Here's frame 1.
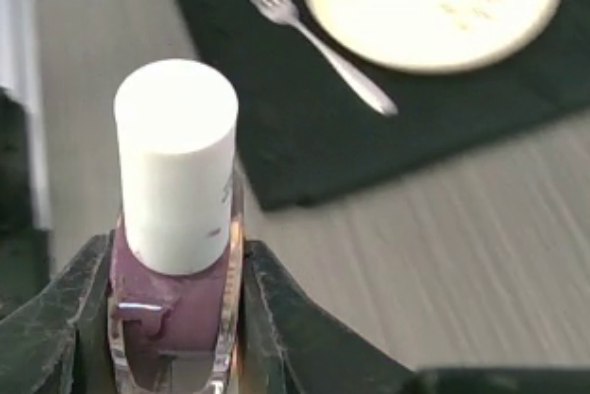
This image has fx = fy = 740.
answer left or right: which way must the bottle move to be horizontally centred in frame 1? right
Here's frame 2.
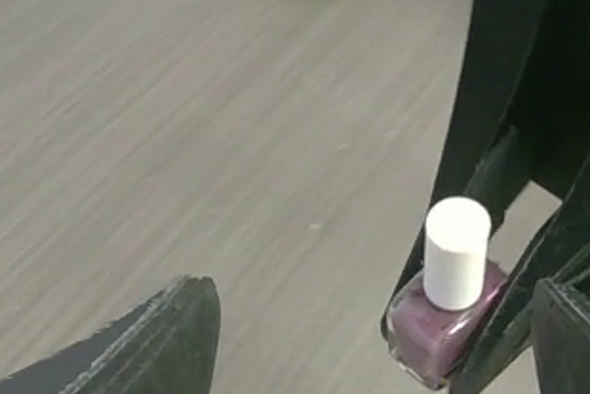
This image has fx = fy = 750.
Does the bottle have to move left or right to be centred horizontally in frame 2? left
